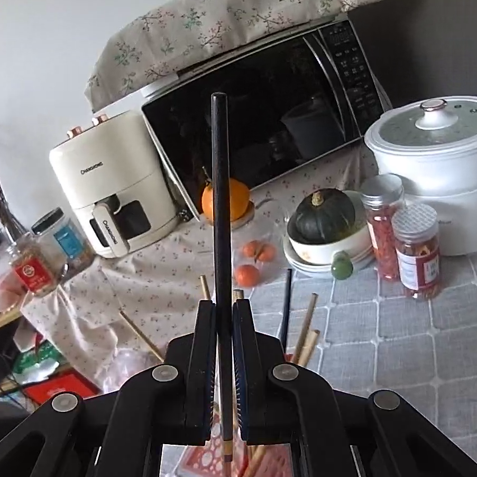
How wide do my fingers need to spread to hold the squash seen at x=324, y=218? Answer in a sentence.
=> The width across the squash seen at x=324, y=218 works out to 9.9 cm.
The squash seen at x=324, y=218 from the white pot seen at x=448, y=148, distance? Answer in a sentence.
=> The actual distance between the squash seen at x=324, y=218 and the white pot seen at x=448, y=148 is close to 21.7 cm.
whats closer to the camera the white pot seen at x=448, y=148 or the squash seen at x=324, y=218
Answer in a sentence.
=> Comparing the white pot seen at x=448, y=148 with the squash seen at x=324, y=218, the nearer to the camera is the white pot.
